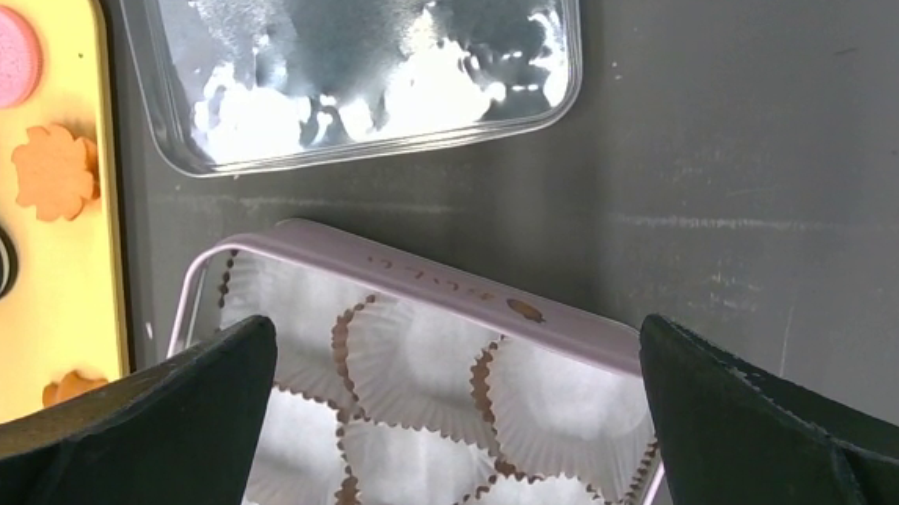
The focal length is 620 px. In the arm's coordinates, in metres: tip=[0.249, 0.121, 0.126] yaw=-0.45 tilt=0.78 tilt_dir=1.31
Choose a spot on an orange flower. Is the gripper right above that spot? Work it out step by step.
Orange flower: pixel (55, 165)
Going straight down, the gripper lands at: (507, 264)
Gap right in the picture ≈ -0.199 m
Gap up in the picture ≈ 0.039 m
Picture right, in the arm's axes = (cos(yaw), sin(yaw)) = (cos(-0.45), sin(-0.45)) = (0.900, -0.435)
Picture up, in the arm's axes = (-sin(yaw), cos(yaw)) = (0.435, 0.900)
Move = gap right × picture right + gap up × picture up = -0.199 × (0.900, -0.435) + 0.039 × (0.435, 0.900) = (-0.162, 0.122) m
New position = tip + move = (0.249, 0.121) + (-0.162, 0.122) = (0.087, 0.243) m
Distance to move = √((-0.162)² + 0.122²) = 0.203 m
Lined up (within 0.02 m)? 0.203 ≥ 0.02, so no
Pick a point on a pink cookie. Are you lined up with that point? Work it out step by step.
Pink cookie: pixel (3, 39)
Going straight down, the gripper lands at: (507, 264)
Gap right in the picture ≈ -0.226 m
Gap up in the picture ≈ 0.096 m
Picture right, in the arm's axes = (cos(yaw), sin(yaw)) = (cos(-0.45), sin(-0.45)) = (0.900, -0.435)
Picture up, in the arm's axes = (-sin(yaw), cos(yaw)) = (0.435, 0.900)
Move = gap right × picture right + gap up × picture up = -0.226 × (0.900, -0.435) + 0.096 × (0.435, 0.900) = (-0.162, 0.185) m
New position = tip + move = (0.249, 0.121) + (-0.162, 0.185) = (0.087, 0.306) m
Distance to move = √((-0.162)² + 0.185²) = 0.246 m
Lined up (within 0.02 m)? 0.246 ≥ 0.02, so no
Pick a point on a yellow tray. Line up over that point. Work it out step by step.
Yellow tray: pixel (58, 322)
Going straight down, the gripper lands at: (507, 264)
Gap right in the picture ≈ -0.219 m
Gap up in the picture ≈ -0.036 m
Picture right, in the arm's axes = (cos(yaw), sin(yaw)) = (cos(-0.45), sin(-0.45)) = (0.900, -0.435)
Picture up, in the arm's axes = (-sin(yaw), cos(yaw)) = (0.435, 0.900)
Move = gap right × picture right + gap up × picture up = -0.219 × (0.900, -0.435) + (-0.036) × (0.435, 0.900) = (-0.213, 0.063) m
New position = tip + move = (0.249, 0.121) + (-0.213, 0.063) = (0.036, 0.184) m
Distance to move = √((-0.213)² + 0.063²) = 0.222 m
Already lined up (within 0.02 m)? 0.222 ≥ 0.02, so no
